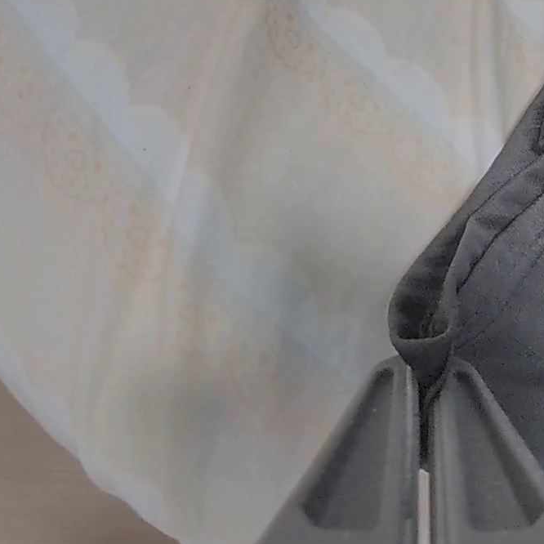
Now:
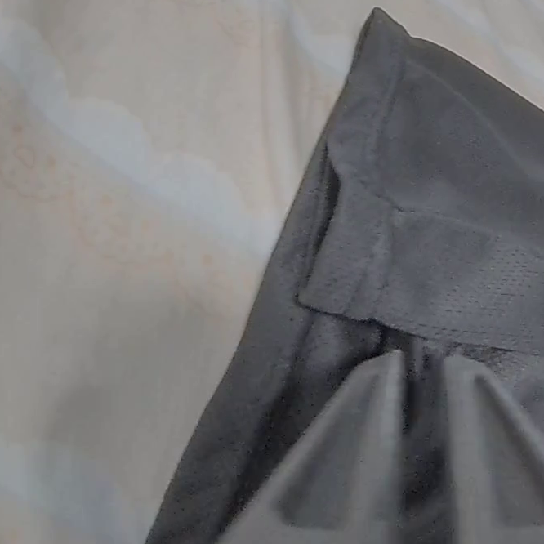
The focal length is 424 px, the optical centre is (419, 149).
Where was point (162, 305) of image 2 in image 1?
[380, 168]
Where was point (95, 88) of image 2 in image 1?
[346, 1]
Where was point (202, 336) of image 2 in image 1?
[407, 198]
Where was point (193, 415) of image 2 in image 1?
[388, 255]
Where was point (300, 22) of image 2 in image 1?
out of view
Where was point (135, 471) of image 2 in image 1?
[331, 287]
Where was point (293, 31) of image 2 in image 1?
out of view
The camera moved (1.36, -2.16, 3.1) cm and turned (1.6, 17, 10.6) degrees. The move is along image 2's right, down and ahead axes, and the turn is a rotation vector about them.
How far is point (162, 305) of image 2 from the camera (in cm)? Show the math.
In image 1: (380, 168)
Lens distortion: too large to triangulate
Depth: about 8.5 cm
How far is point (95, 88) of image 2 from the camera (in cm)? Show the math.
In image 1: (346, 1)
Lens distortion: too large to triangulate
Depth: about 9.7 cm
